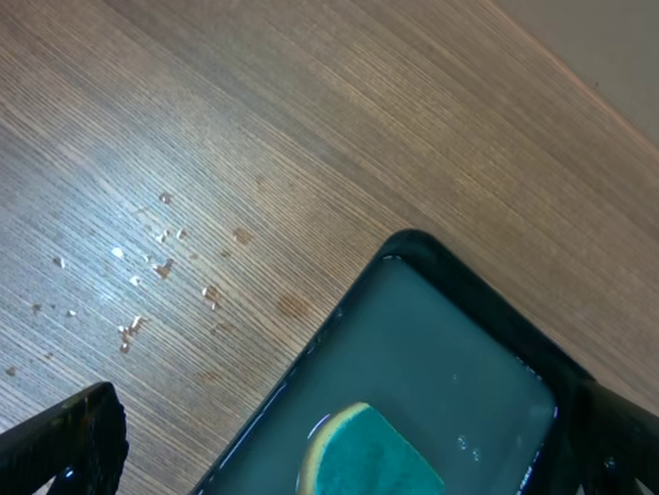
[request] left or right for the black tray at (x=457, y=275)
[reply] right
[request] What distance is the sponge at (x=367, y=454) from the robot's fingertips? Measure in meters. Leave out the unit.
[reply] 0.170
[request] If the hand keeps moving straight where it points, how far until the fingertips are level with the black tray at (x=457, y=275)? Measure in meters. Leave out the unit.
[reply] 0.196
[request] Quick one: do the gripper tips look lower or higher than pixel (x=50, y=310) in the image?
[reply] lower
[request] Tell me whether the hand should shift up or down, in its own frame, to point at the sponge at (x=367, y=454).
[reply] down
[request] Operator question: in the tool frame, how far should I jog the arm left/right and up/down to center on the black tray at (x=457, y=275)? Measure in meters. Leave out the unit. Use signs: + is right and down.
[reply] (0.076, 0.079)
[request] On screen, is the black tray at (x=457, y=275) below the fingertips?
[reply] no
